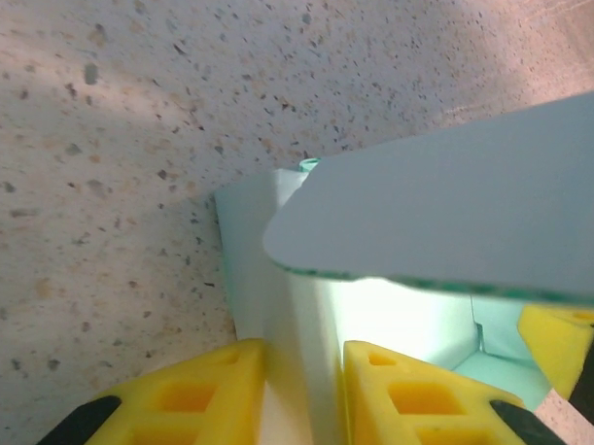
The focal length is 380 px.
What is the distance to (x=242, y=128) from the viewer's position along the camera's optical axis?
12.1cm

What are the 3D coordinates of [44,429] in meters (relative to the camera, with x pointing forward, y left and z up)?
(0.081, 0.055, -0.045)

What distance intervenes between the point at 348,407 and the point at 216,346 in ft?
0.142

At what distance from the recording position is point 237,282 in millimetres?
105

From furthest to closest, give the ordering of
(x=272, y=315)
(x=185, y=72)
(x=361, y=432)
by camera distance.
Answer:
(x=185, y=72)
(x=272, y=315)
(x=361, y=432)

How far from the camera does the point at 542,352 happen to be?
6.66 inches

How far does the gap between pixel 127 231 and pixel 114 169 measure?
0.016 metres

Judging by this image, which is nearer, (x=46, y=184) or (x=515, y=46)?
(x=46, y=184)

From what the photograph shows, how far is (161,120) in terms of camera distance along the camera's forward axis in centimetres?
10.4

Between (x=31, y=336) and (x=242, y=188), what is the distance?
0.057 meters

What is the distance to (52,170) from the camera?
0.283ft

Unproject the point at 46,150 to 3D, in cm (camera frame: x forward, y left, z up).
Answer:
(8.6, 5.7, 1.7)

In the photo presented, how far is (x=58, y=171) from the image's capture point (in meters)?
0.087

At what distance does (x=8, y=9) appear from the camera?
8.3 cm

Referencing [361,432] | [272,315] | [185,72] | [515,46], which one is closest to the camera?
[361,432]

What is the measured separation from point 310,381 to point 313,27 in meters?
0.128

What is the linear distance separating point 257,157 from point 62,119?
5.5 cm

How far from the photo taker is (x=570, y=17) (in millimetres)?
409

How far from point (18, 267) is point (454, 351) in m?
0.179

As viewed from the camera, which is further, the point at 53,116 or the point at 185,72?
the point at 185,72

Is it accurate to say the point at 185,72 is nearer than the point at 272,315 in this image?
No

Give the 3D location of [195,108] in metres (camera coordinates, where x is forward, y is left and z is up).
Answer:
(0.111, 0.030, 0.034)

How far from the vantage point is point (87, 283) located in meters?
0.089
